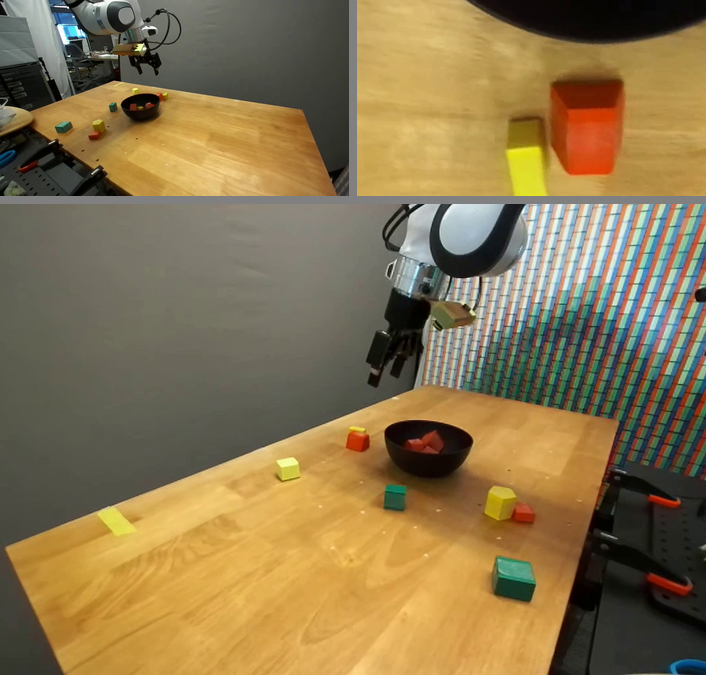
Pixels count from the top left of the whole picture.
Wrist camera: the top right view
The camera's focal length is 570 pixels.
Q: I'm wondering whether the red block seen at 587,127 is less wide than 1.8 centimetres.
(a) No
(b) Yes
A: a
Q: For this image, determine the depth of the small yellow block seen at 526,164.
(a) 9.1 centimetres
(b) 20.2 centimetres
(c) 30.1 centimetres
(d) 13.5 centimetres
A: c
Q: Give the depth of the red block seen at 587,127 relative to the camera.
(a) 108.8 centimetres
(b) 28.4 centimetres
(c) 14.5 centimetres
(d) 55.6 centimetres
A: b
